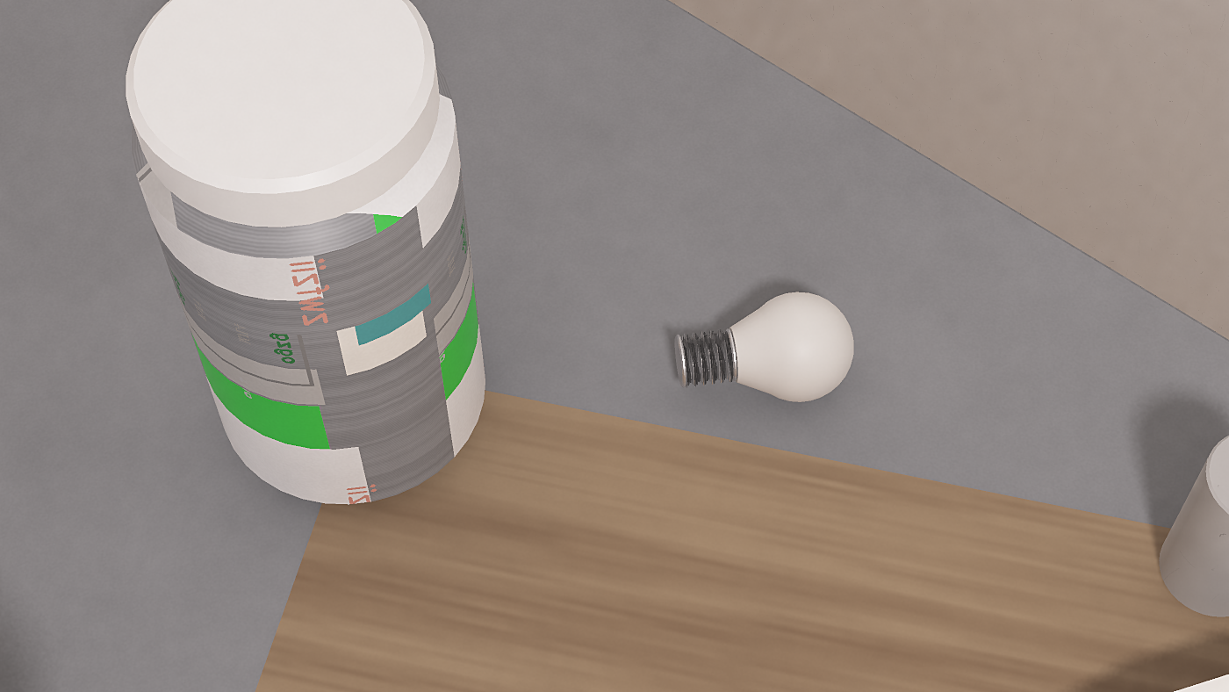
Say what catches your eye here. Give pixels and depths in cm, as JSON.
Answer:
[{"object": "jar", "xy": [314, 234], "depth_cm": 39.1}]

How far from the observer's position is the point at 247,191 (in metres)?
0.377

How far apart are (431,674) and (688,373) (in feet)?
0.321

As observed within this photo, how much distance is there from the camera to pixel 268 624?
0.470 meters

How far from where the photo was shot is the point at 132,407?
1.648 ft

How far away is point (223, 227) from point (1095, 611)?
0.745ft

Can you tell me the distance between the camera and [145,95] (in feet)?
1.273

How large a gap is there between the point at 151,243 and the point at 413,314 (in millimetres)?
135

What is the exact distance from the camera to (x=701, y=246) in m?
0.529

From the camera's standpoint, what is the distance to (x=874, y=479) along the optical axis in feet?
1.607

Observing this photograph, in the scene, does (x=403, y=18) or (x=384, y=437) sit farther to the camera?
(x=384, y=437)

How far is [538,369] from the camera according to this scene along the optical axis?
50.8 cm

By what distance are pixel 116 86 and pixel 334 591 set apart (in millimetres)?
176

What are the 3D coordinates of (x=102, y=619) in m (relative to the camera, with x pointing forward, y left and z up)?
(0.471, 0.123, -0.066)

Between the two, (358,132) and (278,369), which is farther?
(278,369)

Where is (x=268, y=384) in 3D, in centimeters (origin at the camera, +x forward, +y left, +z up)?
(43.5, 7.7, -0.9)

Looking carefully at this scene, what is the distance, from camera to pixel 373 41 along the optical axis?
0.395 metres
